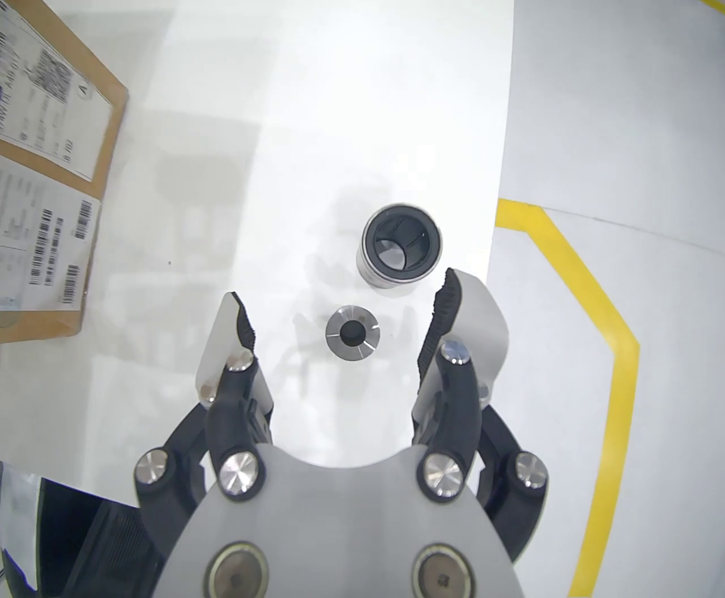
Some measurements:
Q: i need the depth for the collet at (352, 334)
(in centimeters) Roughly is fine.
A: Approximately 19 cm
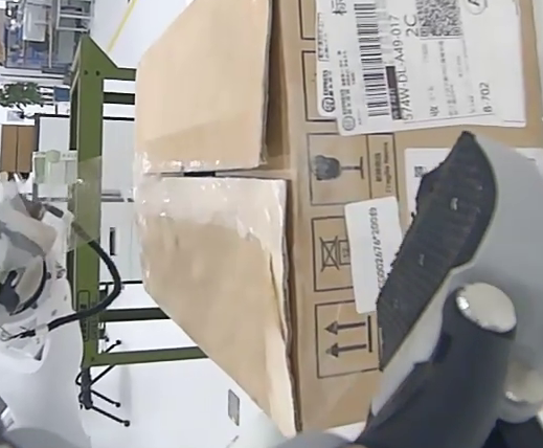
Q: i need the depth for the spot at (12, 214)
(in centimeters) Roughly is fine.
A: Approximately 32 cm
